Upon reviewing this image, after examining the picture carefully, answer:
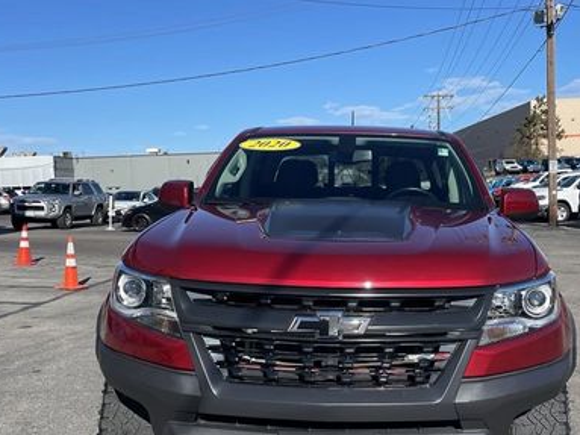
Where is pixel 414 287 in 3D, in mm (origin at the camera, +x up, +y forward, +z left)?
(-265, 2823, -473)

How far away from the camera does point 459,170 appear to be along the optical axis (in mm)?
4558

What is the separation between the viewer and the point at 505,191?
461 centimetres

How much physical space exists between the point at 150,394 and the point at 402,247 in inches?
45.9

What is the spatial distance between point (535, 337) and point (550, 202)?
24856mm

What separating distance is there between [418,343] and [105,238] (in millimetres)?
21256

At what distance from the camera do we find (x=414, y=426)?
2.81 metres

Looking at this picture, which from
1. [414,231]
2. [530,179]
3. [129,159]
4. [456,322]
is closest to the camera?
[456,322]

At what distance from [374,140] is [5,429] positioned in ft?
9.91

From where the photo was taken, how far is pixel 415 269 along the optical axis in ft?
9.45

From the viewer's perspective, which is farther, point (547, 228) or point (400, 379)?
point (547, 228)

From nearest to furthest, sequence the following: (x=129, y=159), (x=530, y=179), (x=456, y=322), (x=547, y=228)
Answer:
1. (x=456, y=322)
2. (x=547, y=228)
3. (x=530, y=179)
4. (x=129, y=159)

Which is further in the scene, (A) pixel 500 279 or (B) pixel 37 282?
(B) pixel 37 282

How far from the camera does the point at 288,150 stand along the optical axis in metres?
4.73

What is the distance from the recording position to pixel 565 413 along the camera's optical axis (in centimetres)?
316

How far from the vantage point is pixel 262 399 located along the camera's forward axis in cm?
279

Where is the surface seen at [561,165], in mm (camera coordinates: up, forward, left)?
(3674, 52309, -19260)

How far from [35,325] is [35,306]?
1415 millimetres

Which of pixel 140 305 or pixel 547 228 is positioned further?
pixel 547 228

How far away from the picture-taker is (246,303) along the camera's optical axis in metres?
2.91

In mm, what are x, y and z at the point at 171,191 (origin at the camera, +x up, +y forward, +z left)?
(151, 4568, 703)

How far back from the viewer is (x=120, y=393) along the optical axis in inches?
126

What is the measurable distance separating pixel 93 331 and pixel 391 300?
5935 millimetres
